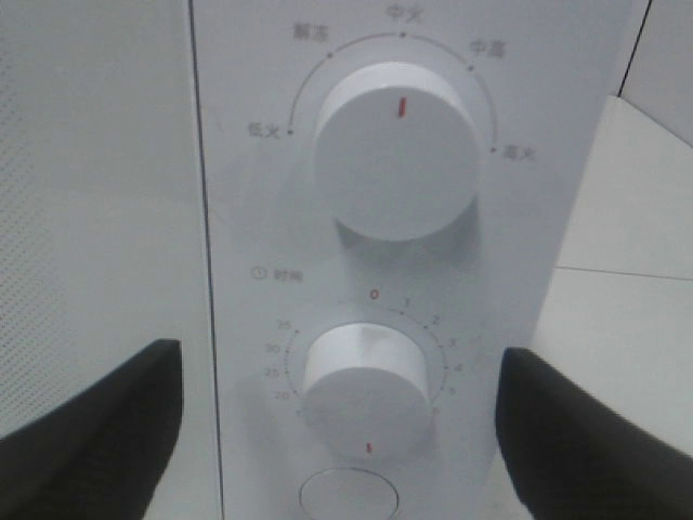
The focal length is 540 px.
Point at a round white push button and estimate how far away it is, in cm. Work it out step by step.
Pixel: (349, 496)
Edge pixels: (300, 493), (396, 493)
Apparent size = 396 - 300 = 96 px
Actual size ~ 3.4 cm
Depth = focal length * actual size / apparent size = 540 * 3.4 / 96 = 19.1 cm
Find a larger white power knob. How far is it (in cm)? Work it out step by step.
Pixel: (399, 151)
Edge pixels: (396, 62), (396, 241)
Apparent size = 241 - 62 = 179 px
Actual size ~ 3.9 cm
Depth = focal length * actual size / apparent size = 540 * 3.9 / 179 = 11.8 cm
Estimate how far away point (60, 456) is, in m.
0.071
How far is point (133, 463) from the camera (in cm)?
9.2
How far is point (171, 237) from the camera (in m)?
0.145
